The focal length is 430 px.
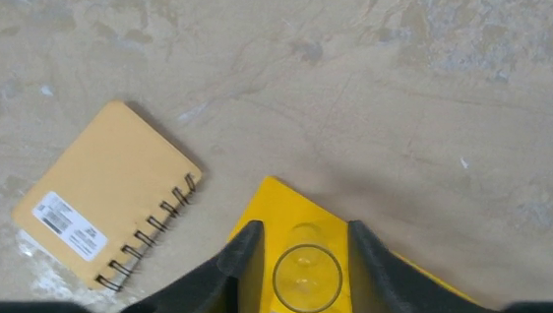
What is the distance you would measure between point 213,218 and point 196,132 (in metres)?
0.06

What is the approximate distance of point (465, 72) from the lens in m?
0.30

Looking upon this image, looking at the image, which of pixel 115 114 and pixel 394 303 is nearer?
pixel 394 303

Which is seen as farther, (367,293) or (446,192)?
(446,192)

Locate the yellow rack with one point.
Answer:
(283, 213)

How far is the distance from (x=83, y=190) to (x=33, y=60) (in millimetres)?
101

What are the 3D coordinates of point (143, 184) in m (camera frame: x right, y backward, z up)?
(-0.087, -0.288, -0.019)

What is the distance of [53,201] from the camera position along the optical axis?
0.29m

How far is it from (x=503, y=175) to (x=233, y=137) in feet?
0.63

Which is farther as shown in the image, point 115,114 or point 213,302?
point 115,114

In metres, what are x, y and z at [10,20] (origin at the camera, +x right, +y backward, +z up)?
(-0.185, -0.318, 0.094)

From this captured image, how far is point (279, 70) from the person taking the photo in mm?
306

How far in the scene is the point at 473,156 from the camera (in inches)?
11.57

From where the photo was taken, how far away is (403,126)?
298 mm

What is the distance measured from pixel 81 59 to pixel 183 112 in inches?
3.17

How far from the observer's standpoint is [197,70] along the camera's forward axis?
308 millimetres

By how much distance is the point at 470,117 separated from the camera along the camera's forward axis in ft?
0.97

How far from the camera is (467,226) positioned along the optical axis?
0.29 meters
